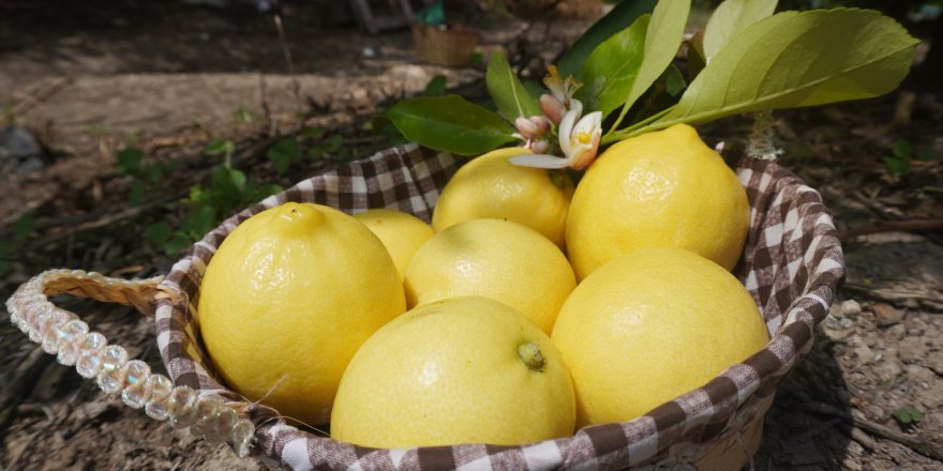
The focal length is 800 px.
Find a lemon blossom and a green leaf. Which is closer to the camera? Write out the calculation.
Lemon blossom: at (570, 141), depth ~ 30.2 cm
Green leaf: at (797, 64), depth ~ 26.5 cm
Depths: 26.5 < 30.2
Closer: green leaf
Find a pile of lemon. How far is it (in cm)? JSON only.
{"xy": [493, 301], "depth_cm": 23.5}
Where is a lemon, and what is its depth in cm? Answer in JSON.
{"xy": [455, 380], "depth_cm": 20.6}
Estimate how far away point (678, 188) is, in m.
0.263
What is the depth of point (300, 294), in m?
0.232
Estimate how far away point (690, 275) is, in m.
0.236
